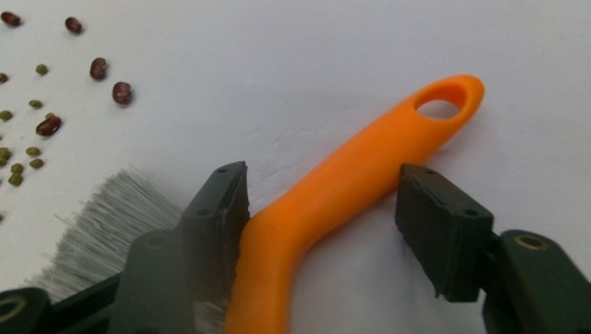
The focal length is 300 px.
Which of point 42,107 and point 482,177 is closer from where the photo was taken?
point 482,177

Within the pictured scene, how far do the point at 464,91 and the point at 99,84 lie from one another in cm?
17.1

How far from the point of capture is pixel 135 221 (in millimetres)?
114

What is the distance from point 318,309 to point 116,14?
8.33 inches

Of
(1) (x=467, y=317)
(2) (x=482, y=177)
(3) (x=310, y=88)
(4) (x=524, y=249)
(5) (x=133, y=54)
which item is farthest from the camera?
(5) (x=133, y=54)

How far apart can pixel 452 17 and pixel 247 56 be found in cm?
11.8

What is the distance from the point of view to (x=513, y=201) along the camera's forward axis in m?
0.110

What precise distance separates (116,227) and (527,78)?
19.1cm

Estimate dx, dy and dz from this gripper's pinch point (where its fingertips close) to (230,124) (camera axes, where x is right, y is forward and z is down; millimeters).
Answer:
(-38, 25, -26)

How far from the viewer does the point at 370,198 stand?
91 millimetres

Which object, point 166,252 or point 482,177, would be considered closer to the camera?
point 166,252

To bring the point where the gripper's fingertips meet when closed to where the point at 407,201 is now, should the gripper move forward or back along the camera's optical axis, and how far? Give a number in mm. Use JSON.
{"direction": "back", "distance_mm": 29}

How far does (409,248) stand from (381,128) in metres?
0.042

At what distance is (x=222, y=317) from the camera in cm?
7.8

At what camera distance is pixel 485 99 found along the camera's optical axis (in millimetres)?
137

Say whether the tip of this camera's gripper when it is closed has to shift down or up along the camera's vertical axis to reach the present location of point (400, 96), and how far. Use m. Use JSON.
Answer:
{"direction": "up", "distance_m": 0.039}

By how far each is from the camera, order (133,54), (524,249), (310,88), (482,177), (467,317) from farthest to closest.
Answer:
(133,54)
(310,88)
(482,177)
(467,317)
(524,249)

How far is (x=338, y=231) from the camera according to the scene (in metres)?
0.108

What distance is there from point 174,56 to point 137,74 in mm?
22

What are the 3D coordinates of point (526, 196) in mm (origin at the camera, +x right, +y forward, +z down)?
(85, 111, 11)

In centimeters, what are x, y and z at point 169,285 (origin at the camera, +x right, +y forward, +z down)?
(-2.2, 5.3, 2.1)

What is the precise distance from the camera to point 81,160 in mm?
132

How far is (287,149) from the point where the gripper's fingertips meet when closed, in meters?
0.024

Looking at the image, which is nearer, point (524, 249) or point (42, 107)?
point (524, 249)

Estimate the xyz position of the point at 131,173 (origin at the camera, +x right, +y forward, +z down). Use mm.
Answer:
(-69, 127, 3)

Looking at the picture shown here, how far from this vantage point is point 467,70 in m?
0.148

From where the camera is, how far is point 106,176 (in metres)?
0.127
